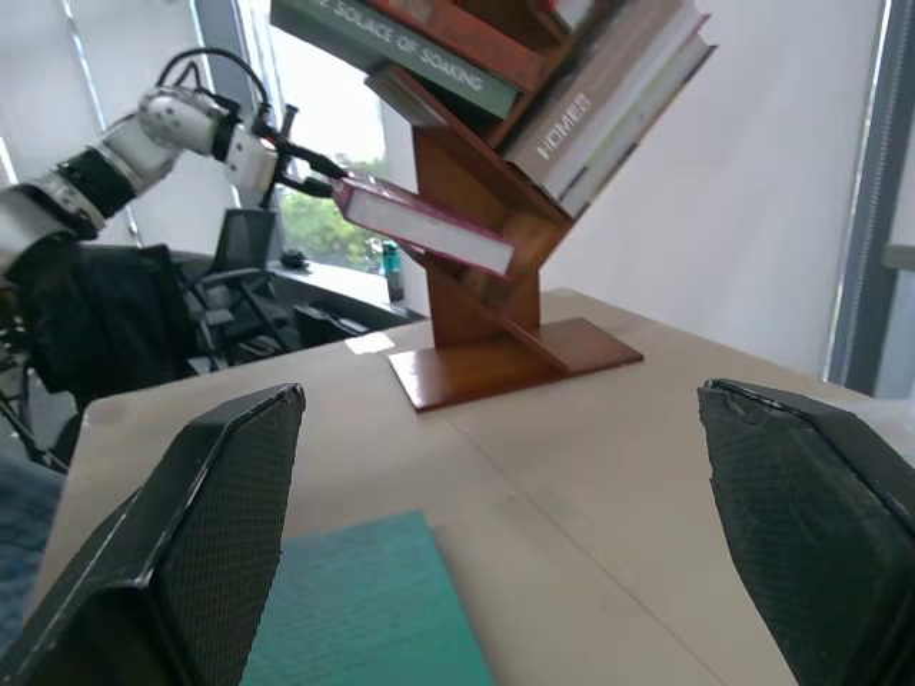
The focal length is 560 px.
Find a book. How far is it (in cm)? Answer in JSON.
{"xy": [373, 203], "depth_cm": 51.5}
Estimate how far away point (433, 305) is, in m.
0.73
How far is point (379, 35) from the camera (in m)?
0.47
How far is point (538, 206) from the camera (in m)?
0.58
